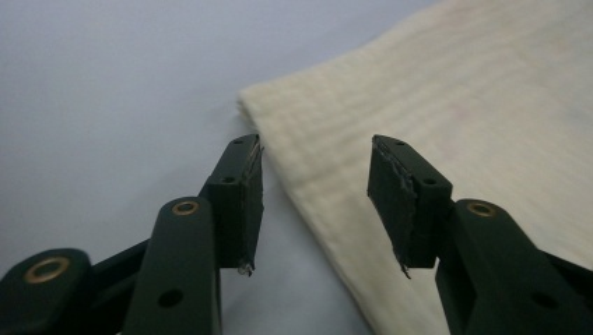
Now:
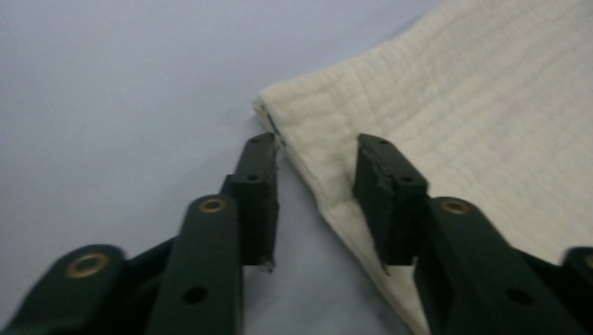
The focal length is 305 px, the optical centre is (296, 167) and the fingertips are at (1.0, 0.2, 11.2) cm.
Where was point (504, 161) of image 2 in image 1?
[448, 159]
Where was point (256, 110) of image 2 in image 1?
[240, 111]
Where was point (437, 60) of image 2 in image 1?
[398, 67]
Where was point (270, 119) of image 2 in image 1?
[248, 119]
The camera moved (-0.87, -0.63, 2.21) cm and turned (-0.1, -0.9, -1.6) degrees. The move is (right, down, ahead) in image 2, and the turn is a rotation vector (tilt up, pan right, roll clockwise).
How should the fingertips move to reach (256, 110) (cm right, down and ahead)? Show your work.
Same point in image 1: (240, 111)
Lens distortion: small
Without the rotation = (240, 111) rotated by (0.1, 0.9, 1.6) degrees = (247, 109)
Disparity in x = 247 - 256 = -9 px, too small to triangulate
Depth by eye ≈ 12.4 cm
Right of the camera = (x - centre x) × depth / focal length = (256 - 296) × 12.4 / 305 = -1.6 cm
Down from the camera = (y - centre y) × depth / focal length = (110 - 167) × 12.4 / 305 = -2.3 cm
Offset = (right, down, depth) - fingertips = (-1.6, -2.3, 12.4) - (1.0, 0.2, 11.2) = (-2.6, -2.5, 1.2) cm
If I closed now, would that point be between the fingertips? no
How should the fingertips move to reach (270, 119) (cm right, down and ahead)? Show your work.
Same point in image 1: (248, 119)
Lens distortion: small
Without the rotation = (248, 119) rotated by (0.1, 0.9, 1.6) degrees = (254, 117)
Disparity in x = 254 - 270 = -16 px
Pixels from centre = 254 - 296 = -42 px
Depth = (focal length × move right - pixels from centre × move ahead) / disparity = (305 × (-0.87) - (-42) × 2.21) / (-16) = (-265.35 - (-92.82)) / (-16) = -172.53 / (-16) = 10.8 cm
Right of the camera = (x - centre x) × depth / focal length = (270 - 296) × 10.8 / 305 = -0.9 cm
Down from the camera = (y - centre y) × depth / focal length = (119 - 167) × 10.8 / 305 = -1.7 cm
Offset = (right, down, depth) - fingertips = (-0.9, -1.7, 10.8) - (1.0, 0.2, 11.2) = (-1.9, -1.9, -0.4) cm
If I closed now, would that point be between the fingertips? no
